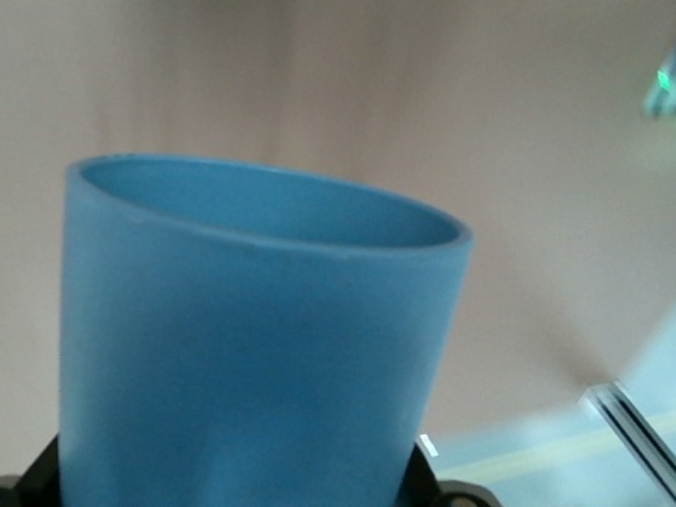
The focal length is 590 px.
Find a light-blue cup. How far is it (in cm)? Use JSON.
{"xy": [258, 311], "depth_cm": 8.3}
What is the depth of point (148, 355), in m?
0.09
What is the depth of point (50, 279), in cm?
49.9
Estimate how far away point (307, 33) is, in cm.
42.0
